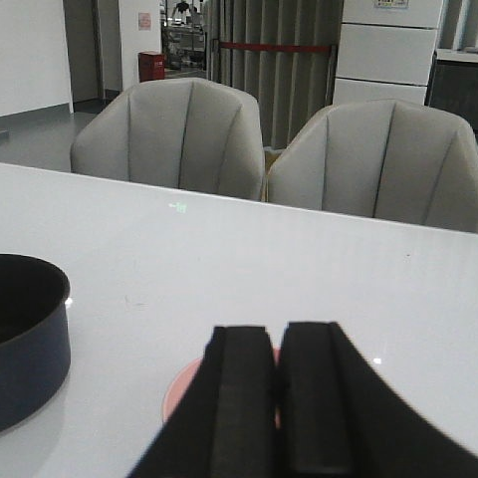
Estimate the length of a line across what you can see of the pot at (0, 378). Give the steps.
True span ≈ 16.5 cm
Edge pixels: (9, 254), (9, 427)
Span in the image = 427 − 254 = 173 px
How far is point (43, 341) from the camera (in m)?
0.394
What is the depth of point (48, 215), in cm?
80.9
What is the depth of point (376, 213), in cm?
117.1
